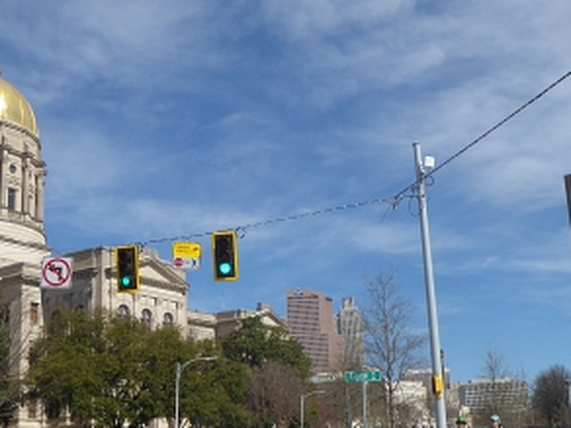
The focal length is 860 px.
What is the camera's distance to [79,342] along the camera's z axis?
62848mm

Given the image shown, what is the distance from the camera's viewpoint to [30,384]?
2291 inches

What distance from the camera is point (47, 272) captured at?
79.1 ft

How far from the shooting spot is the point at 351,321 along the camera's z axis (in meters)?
40.7

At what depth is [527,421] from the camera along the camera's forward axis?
2908 inches

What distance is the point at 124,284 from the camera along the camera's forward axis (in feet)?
67.6

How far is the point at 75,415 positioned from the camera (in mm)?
59656

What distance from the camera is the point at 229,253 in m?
20.0

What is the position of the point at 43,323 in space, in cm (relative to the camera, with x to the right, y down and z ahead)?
(-2195, 1000, 7810)

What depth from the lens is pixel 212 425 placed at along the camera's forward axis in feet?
239
